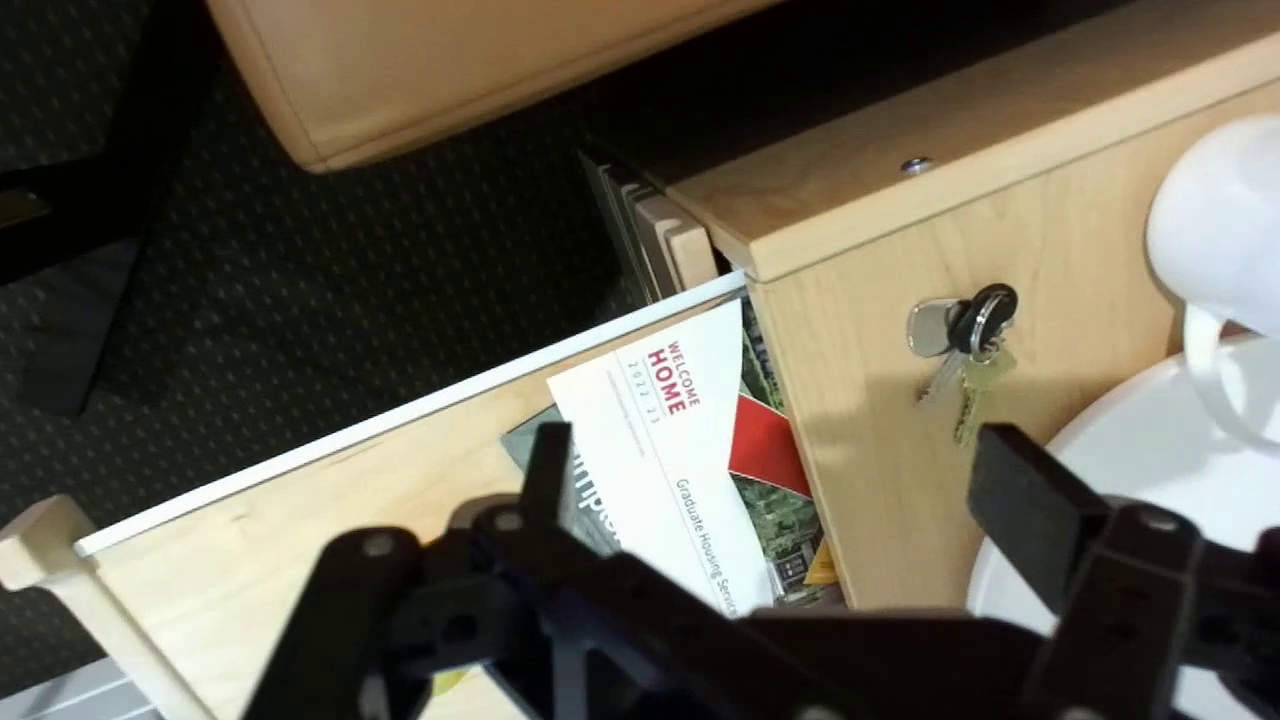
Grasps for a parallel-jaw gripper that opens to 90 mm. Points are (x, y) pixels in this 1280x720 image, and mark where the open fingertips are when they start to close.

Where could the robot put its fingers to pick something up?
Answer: [[941, 306], [1025, 309]]

